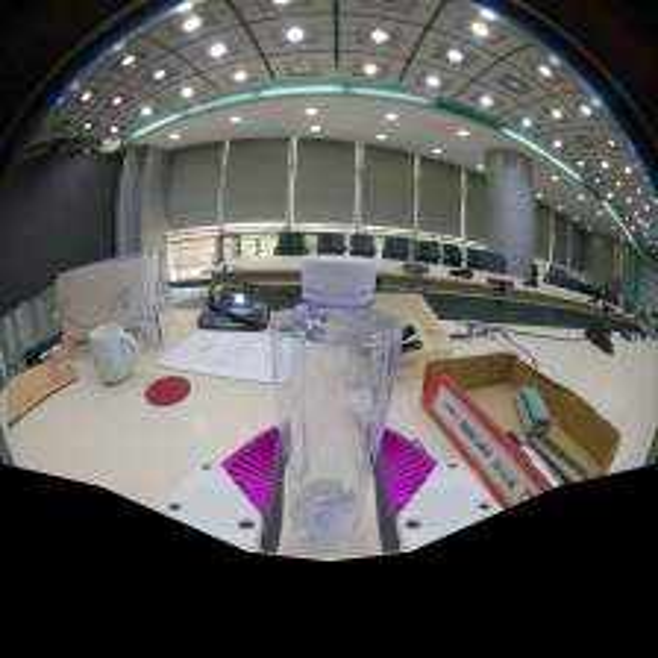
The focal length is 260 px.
**Question:** Depth estimate for the spot at x=494, y=180, please. Answer in feet.
**Answer:** 10.5

**Question:** Can you tell if the spot at x=198, y=239 is more than 30 feet away from the camera?
**Answer:** No

**Question:** which of the spot at x=465, y=151 and the spot at x=356, y=157 does the camera see from farther away
**Answer:** spot at x=356, y=157

**Question:** Give me the range from the camera to the spot at x=536, y=268. Answer in feet.
**Answer:** 14.4

**Question:** Measure the spot at x=356, y=157 to the spot at x=430, y=259, straight line. Answer in feet.
**Answer:** 8.8

**Question:** The spot at x=353, y=163 is less than 8 feet from camera, true?
**Answer:** No

**Question:** Tell me the distance from the viewpoint to the spot at x=430, y=259. Answer in feet.
**Answer:** 16.5

